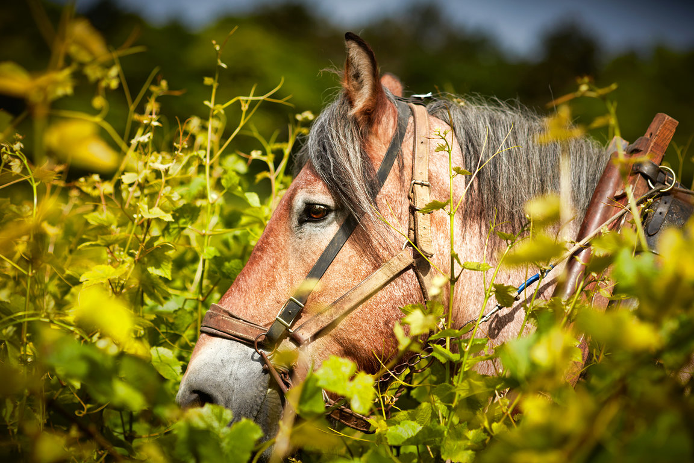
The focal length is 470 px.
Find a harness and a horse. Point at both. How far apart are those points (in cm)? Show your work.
Harness: pixel (364, 289), depth ≈ 84.8 cm
Horse: pixel (382, 230), depth ≈ 86.3 cm
Offset across the image ≈ 11.1 cm
Depth offset = 86.3 - 84.8 = 1.5 cm
Total distance = √(offset across the image² + depth offset²) = √(11.1² + 1.5²) = 11.2 cm
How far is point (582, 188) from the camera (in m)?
0.96
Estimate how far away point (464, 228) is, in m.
0.90
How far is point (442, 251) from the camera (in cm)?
86.7
